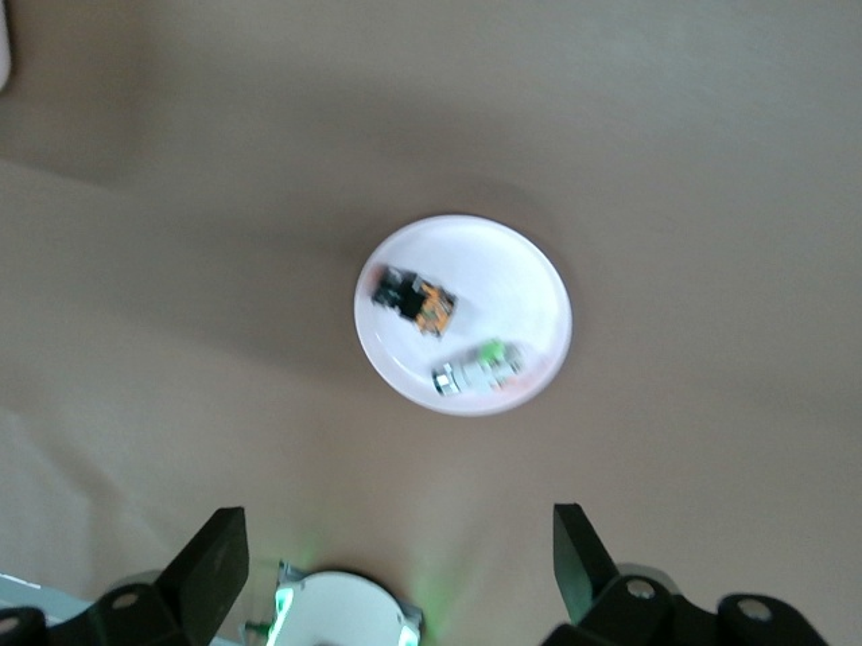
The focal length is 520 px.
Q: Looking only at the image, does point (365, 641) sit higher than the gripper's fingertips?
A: No.
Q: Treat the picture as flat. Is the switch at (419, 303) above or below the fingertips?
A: The switch at (419, 303) appears above the fingertips in the picture.
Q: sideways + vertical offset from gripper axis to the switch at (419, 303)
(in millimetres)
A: Right: 1 millimetre; up: 46 millimetres.
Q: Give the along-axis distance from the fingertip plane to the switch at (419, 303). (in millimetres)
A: 279 millimetres.
